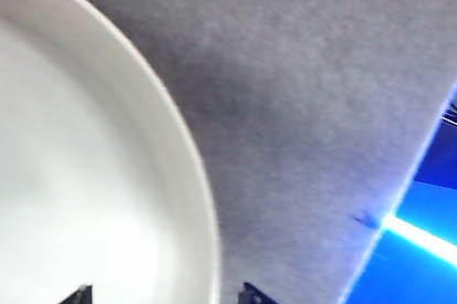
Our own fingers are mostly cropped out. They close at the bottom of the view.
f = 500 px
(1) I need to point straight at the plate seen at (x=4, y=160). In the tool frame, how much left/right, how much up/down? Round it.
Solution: Left 6 centimetres, up 2 centimetres
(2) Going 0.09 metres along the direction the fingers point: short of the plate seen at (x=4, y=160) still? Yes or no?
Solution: No
